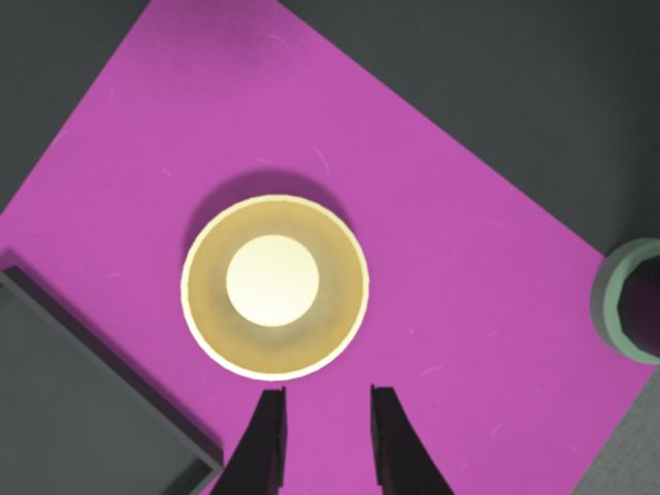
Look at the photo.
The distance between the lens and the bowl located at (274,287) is 398 millimeters.
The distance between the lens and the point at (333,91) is 395 millimeters.
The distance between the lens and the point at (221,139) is 385 millimeters.
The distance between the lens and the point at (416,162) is 410 millimeters.
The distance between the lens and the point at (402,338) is 422 millimeters.
